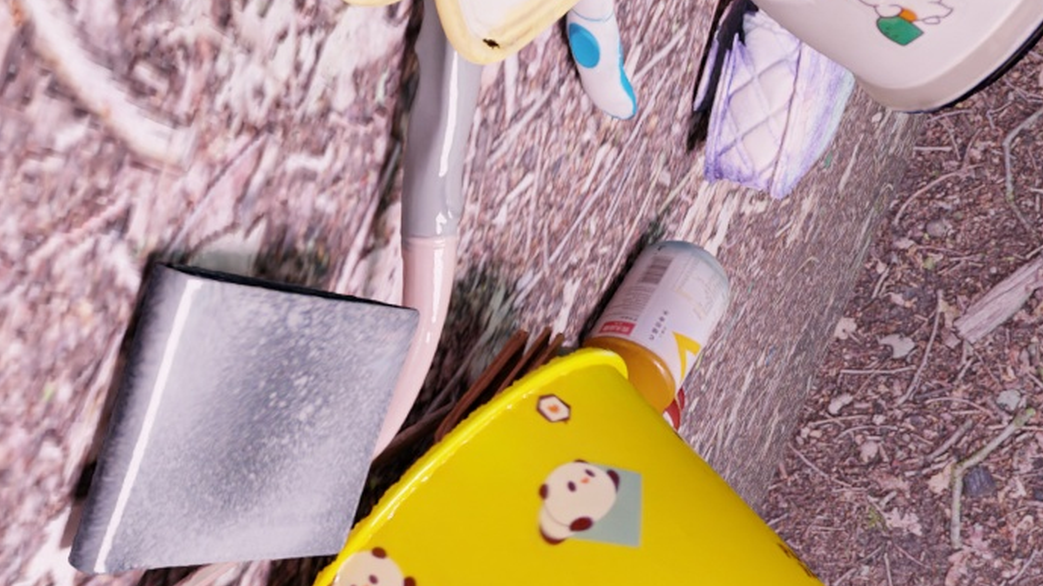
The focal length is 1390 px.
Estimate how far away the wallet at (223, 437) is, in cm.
45.3
